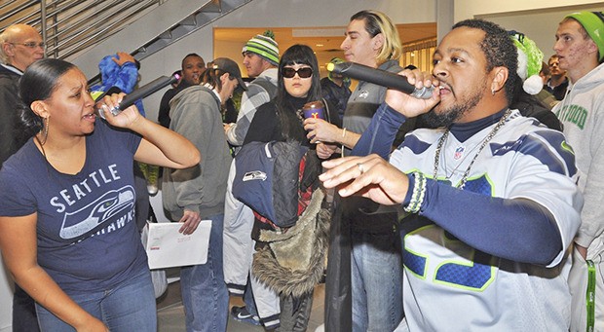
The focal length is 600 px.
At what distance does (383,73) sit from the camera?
157cm

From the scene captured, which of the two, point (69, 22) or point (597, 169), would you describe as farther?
point (69, 22)

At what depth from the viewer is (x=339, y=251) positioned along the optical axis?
2906mm

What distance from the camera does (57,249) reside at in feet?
7.42

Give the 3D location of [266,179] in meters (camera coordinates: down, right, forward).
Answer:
(0.07, -0.19, 3.19)

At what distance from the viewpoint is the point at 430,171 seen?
1.86 meters

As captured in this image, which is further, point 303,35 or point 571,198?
point 303,35

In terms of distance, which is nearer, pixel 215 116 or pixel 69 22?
pixel 215 116

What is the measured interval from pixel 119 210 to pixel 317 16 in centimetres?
654

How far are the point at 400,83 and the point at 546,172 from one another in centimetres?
45

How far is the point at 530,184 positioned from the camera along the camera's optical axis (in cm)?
142

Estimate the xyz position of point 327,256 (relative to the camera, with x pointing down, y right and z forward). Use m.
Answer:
(0.47, 0.13, 3.09)

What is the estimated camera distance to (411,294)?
187cm

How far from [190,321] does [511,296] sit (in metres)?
2.43

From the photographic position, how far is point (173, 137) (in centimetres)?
251

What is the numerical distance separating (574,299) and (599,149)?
64cm

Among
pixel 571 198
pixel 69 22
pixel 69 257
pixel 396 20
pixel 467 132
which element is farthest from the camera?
pixel 396 20

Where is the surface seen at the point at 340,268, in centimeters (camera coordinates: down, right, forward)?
(50, 19, 291)

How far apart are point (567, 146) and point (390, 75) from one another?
1.65 ft

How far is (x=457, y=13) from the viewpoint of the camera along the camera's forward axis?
811cm

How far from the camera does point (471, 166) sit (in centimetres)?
171

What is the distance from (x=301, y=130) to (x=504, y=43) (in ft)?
5.30

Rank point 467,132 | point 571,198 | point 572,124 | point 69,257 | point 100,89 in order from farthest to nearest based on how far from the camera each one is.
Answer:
1. point 100,89
2. point 572,124
3. point 69,257
4. point 467,132
5. point 571,198
